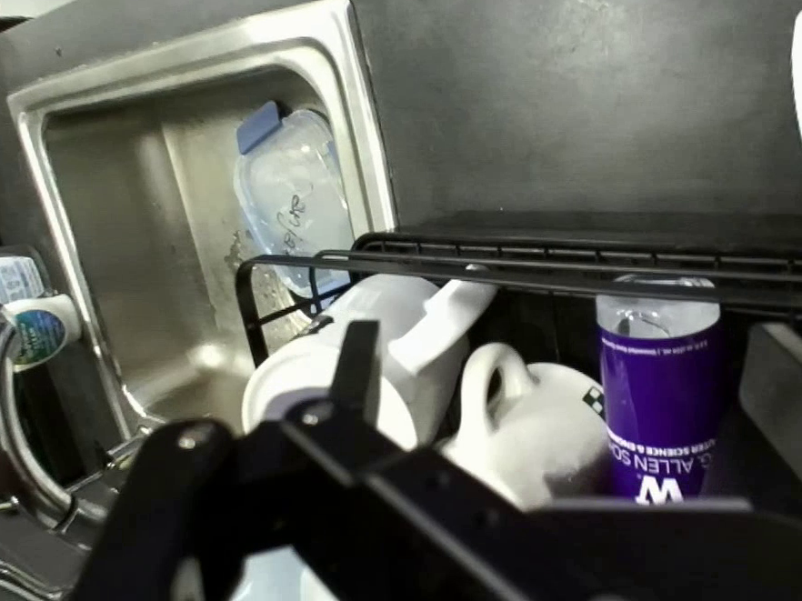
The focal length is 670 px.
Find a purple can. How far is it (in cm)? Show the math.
Location: (661, 375)
Edge pixels: (604, 400), (725, 392)
Size in pixels = sqrt((725 - 604)^2 + (400 - 392)^2) = 121 px
Real size ≈ 4.8 cm
Distance = focal length * real size / size in pixels = 670 * 4.8 / 121 = 26.6 cm
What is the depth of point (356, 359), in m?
0.13
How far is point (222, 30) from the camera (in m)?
0.49
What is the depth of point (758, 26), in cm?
29.0
